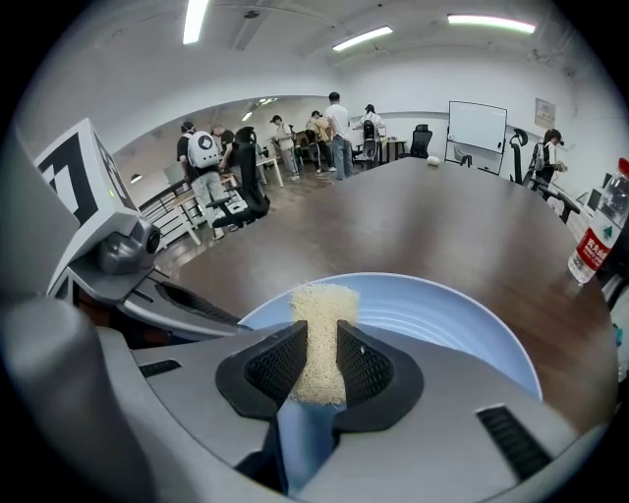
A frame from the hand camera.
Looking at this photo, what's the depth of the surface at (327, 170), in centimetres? Roughly 382.6 cm from the viewpoint.
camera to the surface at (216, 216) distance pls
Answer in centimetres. 127.7 cm, roughly.
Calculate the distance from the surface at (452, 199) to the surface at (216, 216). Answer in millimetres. approx 1699 mm
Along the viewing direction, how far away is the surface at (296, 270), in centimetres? It's about 19.6 cm away.
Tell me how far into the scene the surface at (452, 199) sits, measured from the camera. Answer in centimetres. Roughly 27.3 cm.
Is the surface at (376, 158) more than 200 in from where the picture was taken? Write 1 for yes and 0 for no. 0
